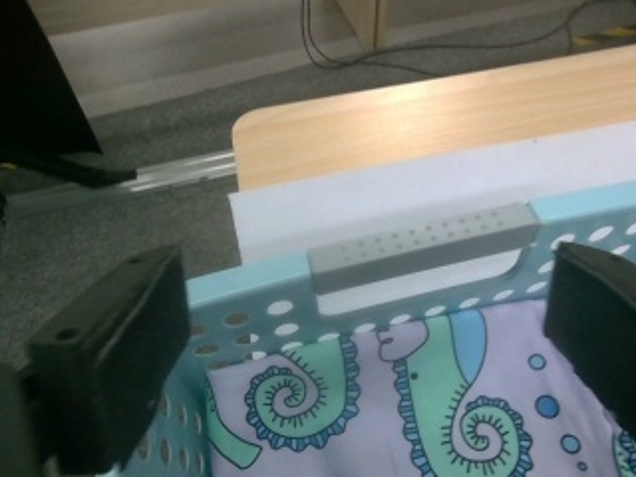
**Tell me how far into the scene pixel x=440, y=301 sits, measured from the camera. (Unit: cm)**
Around 17.4 centimetres

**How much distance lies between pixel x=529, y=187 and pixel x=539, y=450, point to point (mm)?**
Around 156 millimetres

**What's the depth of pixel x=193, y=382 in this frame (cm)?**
Around 16.5 centimetres

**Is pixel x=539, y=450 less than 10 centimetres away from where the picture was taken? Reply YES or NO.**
NO

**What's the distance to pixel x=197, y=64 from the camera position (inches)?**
Around 56.7 inches

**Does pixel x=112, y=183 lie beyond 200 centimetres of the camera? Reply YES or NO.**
NO

